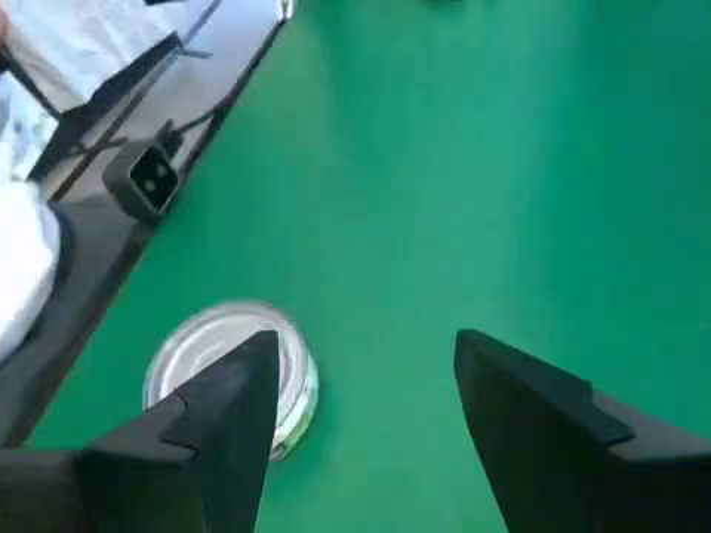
Based on this photo, what's the distance between point (391, 49) and point (419, 413)?
[A] 251mm [B] 361mm [C] 520mm
B
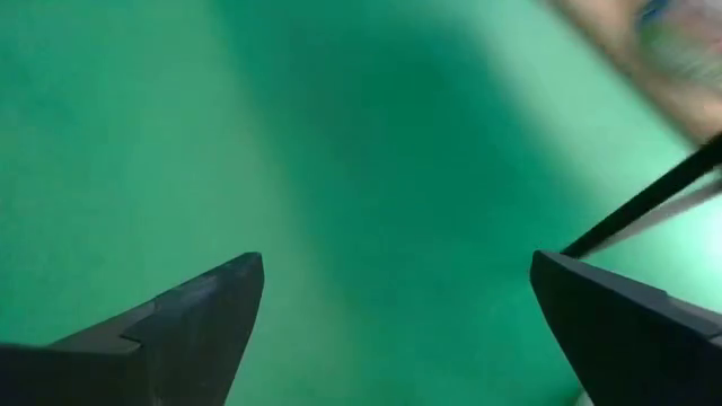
Based on this photo, what's the distance between point (276, 346) and point (264, 315)?
24mm
